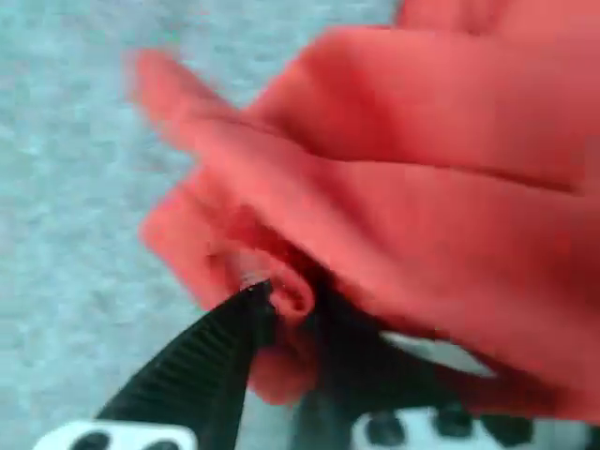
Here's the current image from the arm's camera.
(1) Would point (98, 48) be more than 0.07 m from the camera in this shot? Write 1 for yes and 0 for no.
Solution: 1
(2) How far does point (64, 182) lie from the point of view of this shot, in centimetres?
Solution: Around 15.2 cm.
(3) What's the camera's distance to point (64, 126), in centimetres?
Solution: Maybe 15.4 cm.
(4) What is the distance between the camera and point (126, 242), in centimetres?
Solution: It's roughly 15.0 cm from the lens.
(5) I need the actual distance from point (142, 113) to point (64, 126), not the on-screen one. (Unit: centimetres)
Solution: About 2.9 cm apart.
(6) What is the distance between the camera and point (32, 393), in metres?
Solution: Depth: 0.147 m.
